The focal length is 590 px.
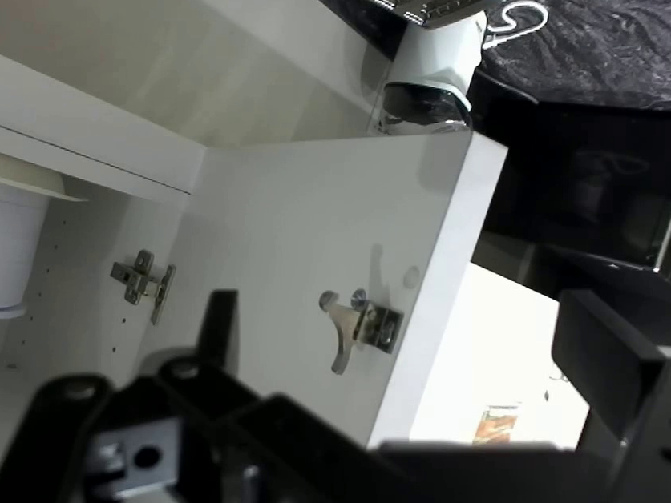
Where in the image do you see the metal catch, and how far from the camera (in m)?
(380, 326), 0.237 m

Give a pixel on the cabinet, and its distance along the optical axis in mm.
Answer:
(8, 97), 437 mm

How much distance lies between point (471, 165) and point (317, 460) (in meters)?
0.172

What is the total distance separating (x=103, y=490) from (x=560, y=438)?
5.292ft

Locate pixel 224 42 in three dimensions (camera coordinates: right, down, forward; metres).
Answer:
(-0.180, -0.340, 0.939)

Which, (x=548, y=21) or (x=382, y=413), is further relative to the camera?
(x=548, y=21)

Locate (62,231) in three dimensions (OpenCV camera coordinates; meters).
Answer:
(-0.348, -0.026, 0.722)

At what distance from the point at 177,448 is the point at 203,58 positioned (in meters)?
0.893

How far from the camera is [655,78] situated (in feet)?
3.924

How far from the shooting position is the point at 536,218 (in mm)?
1557

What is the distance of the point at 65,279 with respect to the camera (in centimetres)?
69.4

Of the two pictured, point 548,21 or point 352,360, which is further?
point 548,21

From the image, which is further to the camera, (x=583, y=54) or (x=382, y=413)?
(x=583, y=54)

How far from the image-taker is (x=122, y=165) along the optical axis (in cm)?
52.1

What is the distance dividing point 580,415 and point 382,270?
5.102 feet

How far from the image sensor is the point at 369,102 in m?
1.228

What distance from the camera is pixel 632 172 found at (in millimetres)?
1408

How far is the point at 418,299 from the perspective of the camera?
22.7cm

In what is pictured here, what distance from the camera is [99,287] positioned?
62.8cm
